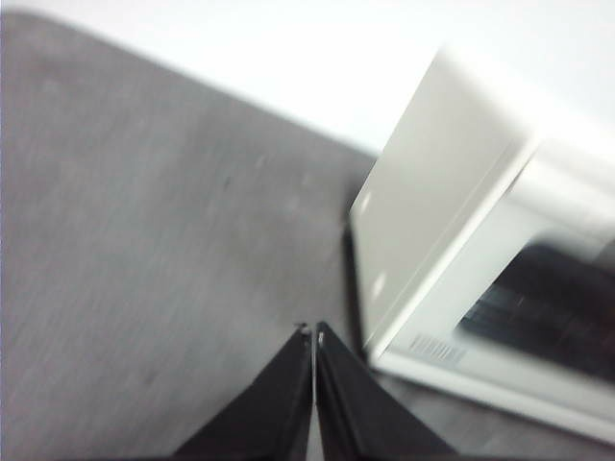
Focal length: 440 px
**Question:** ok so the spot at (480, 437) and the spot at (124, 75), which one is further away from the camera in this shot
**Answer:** The spot at (124, 75), by depth.

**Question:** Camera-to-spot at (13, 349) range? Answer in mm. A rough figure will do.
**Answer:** I'd estimate 238 mm.

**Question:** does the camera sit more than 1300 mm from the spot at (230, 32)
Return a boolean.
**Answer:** False

